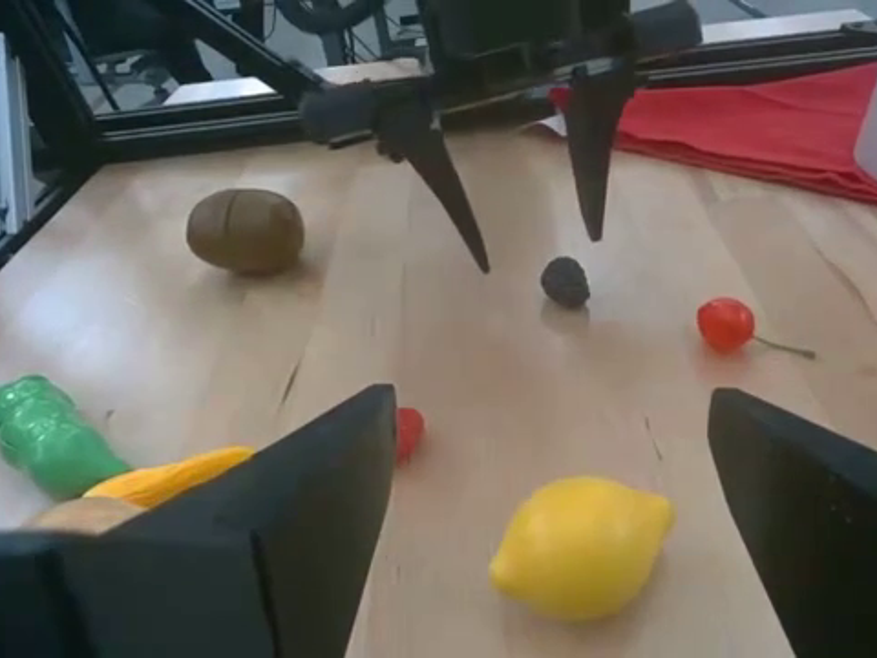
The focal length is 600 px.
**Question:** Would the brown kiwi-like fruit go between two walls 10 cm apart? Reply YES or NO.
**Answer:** YES

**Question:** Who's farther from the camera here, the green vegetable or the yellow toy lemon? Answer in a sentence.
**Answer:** Between the green vegetable and the yellow toy lemon, the one lying at greater depth is the green vegetable.

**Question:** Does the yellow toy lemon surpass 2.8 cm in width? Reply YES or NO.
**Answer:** YES

